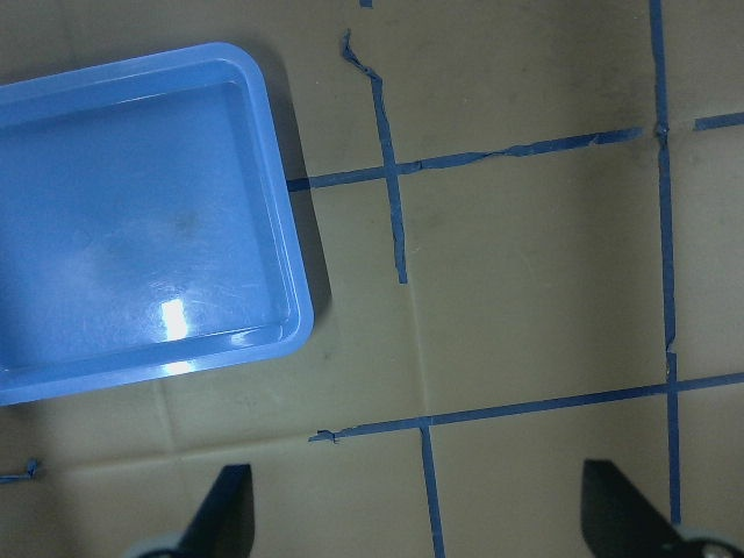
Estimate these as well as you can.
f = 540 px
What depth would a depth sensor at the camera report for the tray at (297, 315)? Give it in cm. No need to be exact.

approx. 48 cm

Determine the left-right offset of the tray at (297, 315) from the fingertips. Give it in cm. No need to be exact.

left 8 cm

